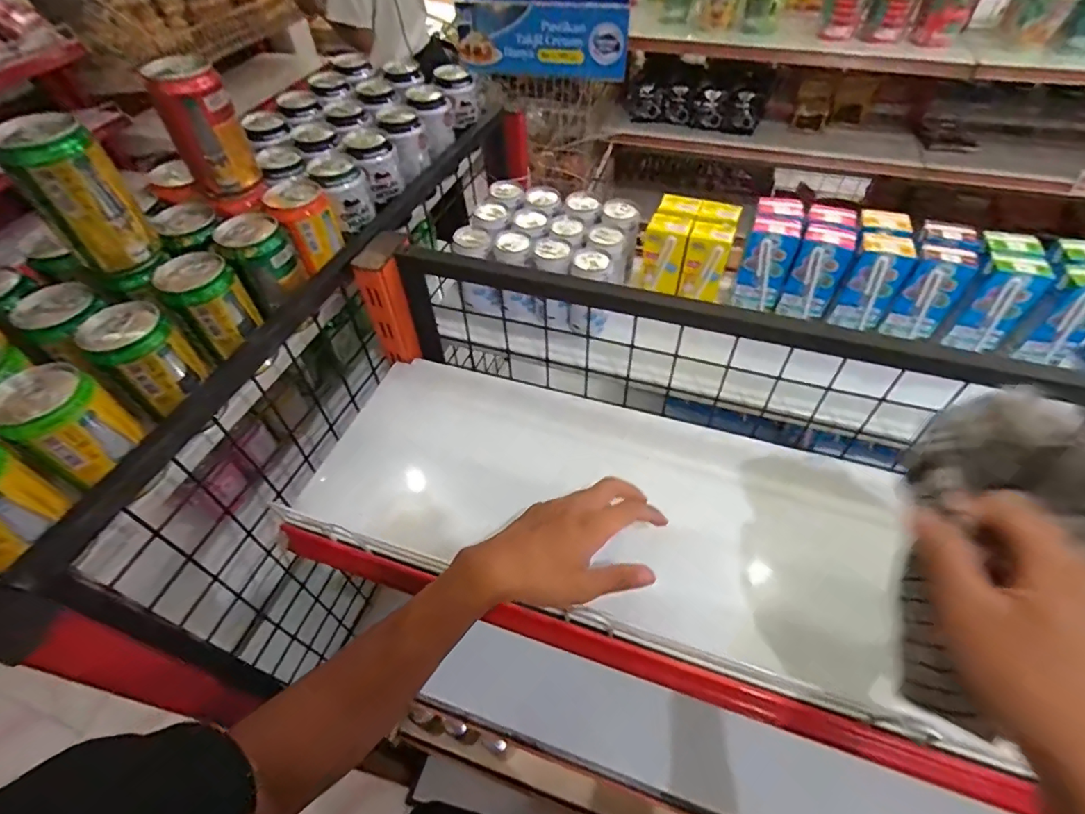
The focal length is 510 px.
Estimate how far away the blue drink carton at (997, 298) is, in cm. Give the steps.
Edges: (1030, 258), (972, 351)
Actual size ≈ 12.0 cm
Apparent size = √((1030 - 972)² + (351 - 258)²) = 110 px
Depth = focal length × actual size / apparent size = 510 × 12.0 / 110 = 55.6 cm
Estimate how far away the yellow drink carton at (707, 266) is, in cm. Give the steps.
Edges: (714, 222), (698, 300)
Actual size ≈ 9.9 cm
Apparent size = √((714 - 698)² + (300 - 222)²) = 80 px
Depth = focal length × actual size / apparent size = 510 × 9.9 / 80 = 63.1 cm
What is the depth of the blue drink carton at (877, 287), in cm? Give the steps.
Edges: (894, 236), (853, 329)
Actual size ≈ 11.8 cm
Apparent size = √((894 - 853)² + (329 - 236)²) = 102 px
Depth = focal length × actual size / apparent size = 510 × 11.8 / 102 = 59.0 cm
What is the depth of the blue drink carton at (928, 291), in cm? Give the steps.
Edges: (955, 248), (907, 339)
Actual size ≈ 11.6 cm
Apparent size = √((955 - 907)² + (339 - 248)²) = 103 px
Depth = focal length × actual size / apparent size = 510 × 11.6 / 103 = 57.4 cm
